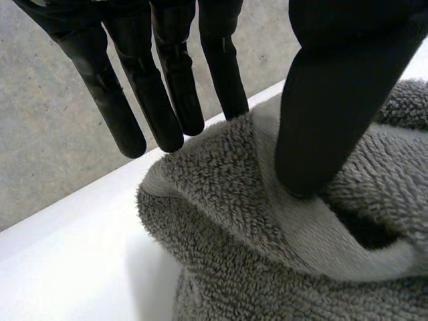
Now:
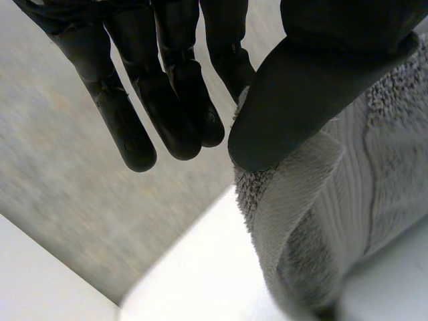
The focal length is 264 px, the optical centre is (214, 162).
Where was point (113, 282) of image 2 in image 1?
out of view
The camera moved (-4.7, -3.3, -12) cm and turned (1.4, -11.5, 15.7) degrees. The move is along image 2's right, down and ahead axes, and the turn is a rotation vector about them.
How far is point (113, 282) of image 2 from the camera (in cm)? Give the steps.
Match in image 1: out of view, so can't triangulate
Estimated depth ~ 66.1 cm
